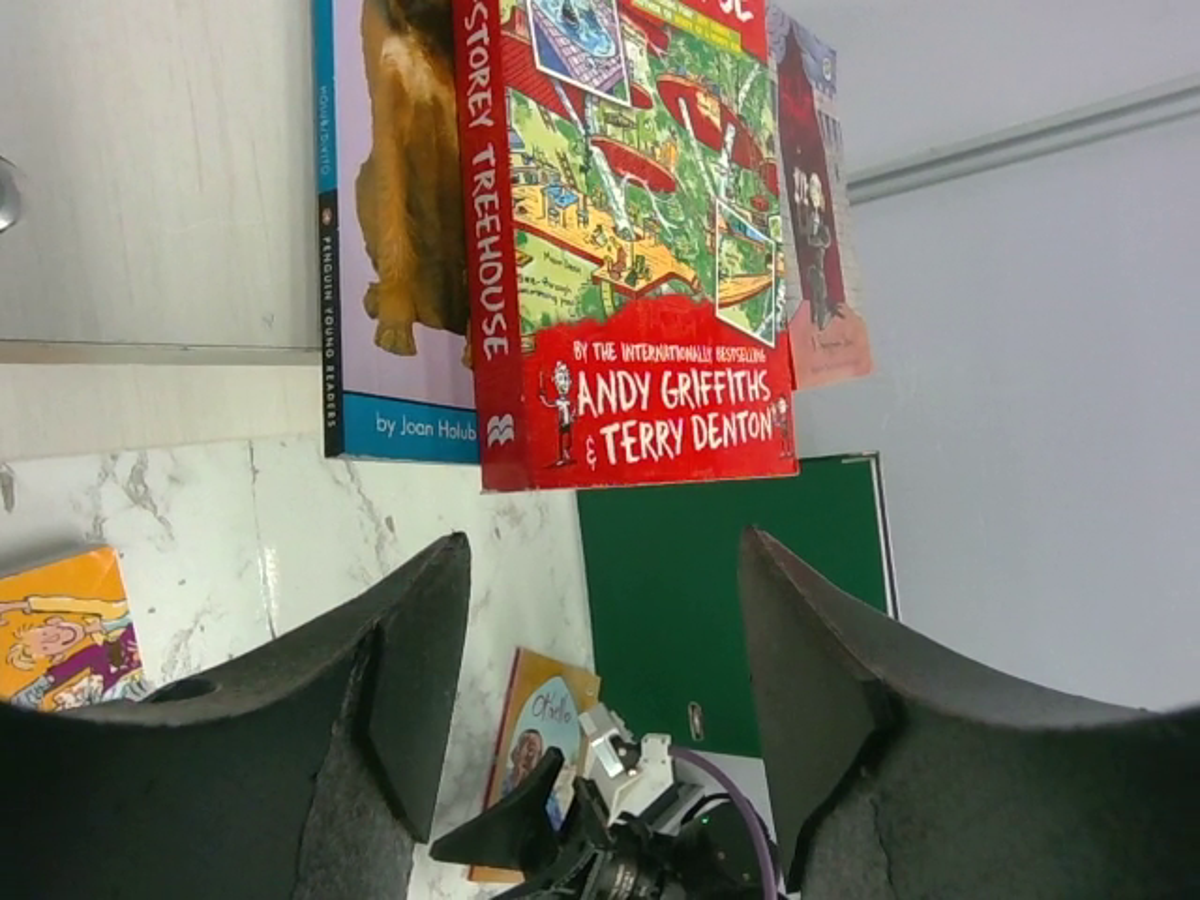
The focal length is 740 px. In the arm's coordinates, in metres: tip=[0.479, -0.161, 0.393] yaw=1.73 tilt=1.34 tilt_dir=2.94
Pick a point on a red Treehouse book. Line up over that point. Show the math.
Red Treehouse book: pixel (630, 347)
Spot straight below the gripper: (498, 554)
Error right in the picture ~ 0.024 m
Error up in the picture ~ 0.053 m
Picture right, in the arm's axes = (cos(yaw), sin(yaw)) = (cos(1.73), sin(1.73)) = (-0.159, 0.987)
Picture up, in the arm's axes = (-sin(yaw), cos(yaw)) = (-0.987, -0.159)
Move = error right * picture right + error up * picture up = 0.024 * (-0.159, 0.987) + 0.053 * (-0.987, -0.159) = (-0.056, 0.015) m
Target = tip + move = (0.479, -0.161) + (-0.056, 0.015) = (0.423, -0.146) m
Distance to move = sqrt((-0.056)**2 + 0.015**2) = 0.058 m
Lined up before moving (within 0.02 m)? 0.058 >= 0.02, so no
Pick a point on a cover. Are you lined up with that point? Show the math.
Cover: pixel (389, 188)
Spot straight below the gripper: (498, 554)
Error right in the picture ~ -0.041 m
Error up in the picture ~ 0.068 m
Picture right, in the arm's axes = (cos(yaw), sin(yaw)) = (cos(1.73), sin(1.73)) = (-0.159, 0.987)
Picture up, in the arm's axes = (-sin(yaw), cos(yaw)) = (-0.987, -0.159)
Move = error right * picture right + error up * picture up = -0.041 * (-0.159, 0.987) + 0.068 * (-0.987, -0.159) = (-0.061, -0.051) m
Target = tip + move = (0.479, -0.161) + (-0.061, -0.051) = (0.418, -0.212) m
Distance to move = sqrt((-0.061)**2 + (-0.051)**2) = 0.080 m
Lined up (within 0.02 m)? 0.080 >= 0.02, so no
